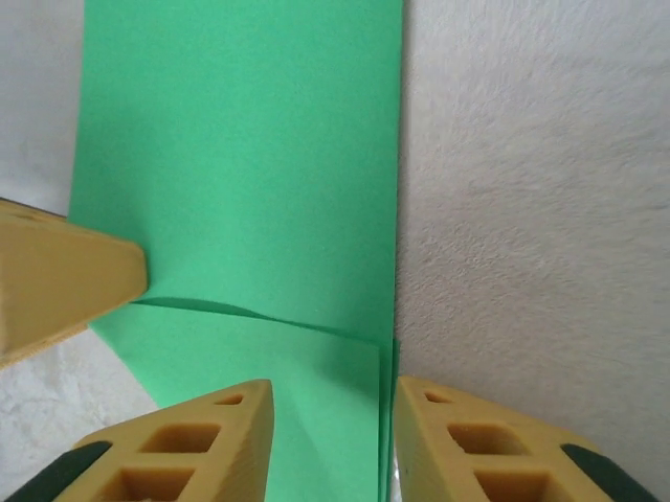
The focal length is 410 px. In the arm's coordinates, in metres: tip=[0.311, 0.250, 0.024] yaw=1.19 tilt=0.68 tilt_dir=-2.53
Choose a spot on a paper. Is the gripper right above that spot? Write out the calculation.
Paper: pixel (184, 355)
Going straight down, the gripper lands at: (363, 377)
Error right in the image ~ -0.062 m
Error up in the image ~ -0.006 m, ignoring height (the point only appears above the landing spot because of the viewpoint)
Image right, in the arm's axes = (cos(yaw), sin(yaw)) = (cos(1.19), sin(1.19)) = (0.372, 0.928)
Image up, in the arm's axes = (-sin(yaw), cos(yaw)) = (-0.928, 0.372)
Move = error right * image right + error up * image up = -0.062 * (0.372, 0.928) + (-0.006) * (-0.928, 0.372) = (-0.017, -0.060) m
Goal = tip + move = (0.311, 0.250) + (-0.017, -0.060) = (0.294, 0.190) m
Length of the move = sqrt((-0.017)**2 + (-0.060)**2) = 0.062 m
Lined up (within 0.02 m)? 0.062 >= 0.02, so no
